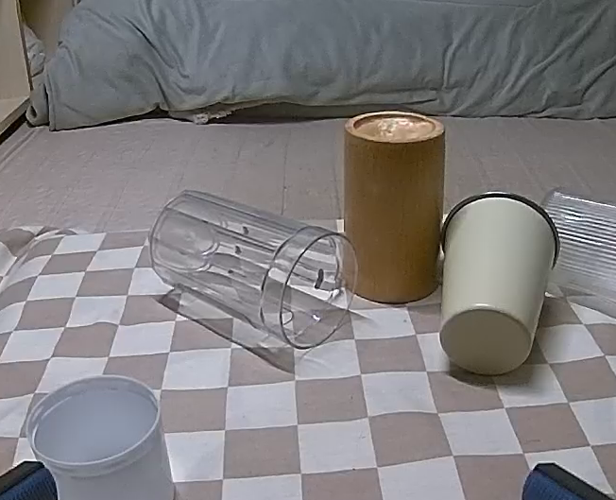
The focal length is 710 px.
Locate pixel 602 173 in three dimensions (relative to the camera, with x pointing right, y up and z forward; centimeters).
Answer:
(40.0, 10.9, 90.0)

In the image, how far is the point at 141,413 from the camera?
319 millimetres

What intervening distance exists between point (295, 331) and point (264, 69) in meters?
0.700

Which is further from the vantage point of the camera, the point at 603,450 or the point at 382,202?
the point at 382,202

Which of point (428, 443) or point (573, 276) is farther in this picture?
point (573, 276)

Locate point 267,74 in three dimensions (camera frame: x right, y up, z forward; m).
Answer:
(-0.061, 0.273, 1.073)

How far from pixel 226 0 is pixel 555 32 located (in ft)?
1.829

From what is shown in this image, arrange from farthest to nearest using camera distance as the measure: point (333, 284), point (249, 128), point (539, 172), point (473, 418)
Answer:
1. point (249, 128)
2. point (539, 172)
3. point (333, 284)
4. point (473, 418)

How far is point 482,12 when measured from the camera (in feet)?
3.689

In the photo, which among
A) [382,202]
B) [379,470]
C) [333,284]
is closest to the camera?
[379,470]

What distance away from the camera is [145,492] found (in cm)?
30.4

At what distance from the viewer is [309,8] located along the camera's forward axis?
1.099 m

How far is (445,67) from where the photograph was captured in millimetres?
1108

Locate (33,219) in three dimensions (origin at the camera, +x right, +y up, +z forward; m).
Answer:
(-0.312, 0.038, 0.764)

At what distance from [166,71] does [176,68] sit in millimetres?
16

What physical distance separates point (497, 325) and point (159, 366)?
207 mm

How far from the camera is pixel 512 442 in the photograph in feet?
1.178

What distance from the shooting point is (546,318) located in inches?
18.15

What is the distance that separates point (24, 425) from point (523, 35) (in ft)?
3.365

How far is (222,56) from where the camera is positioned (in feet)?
3.505

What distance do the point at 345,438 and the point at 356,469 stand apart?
23mm

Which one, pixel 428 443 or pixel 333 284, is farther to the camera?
pixel 333 284

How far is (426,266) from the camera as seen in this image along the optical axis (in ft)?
1.586
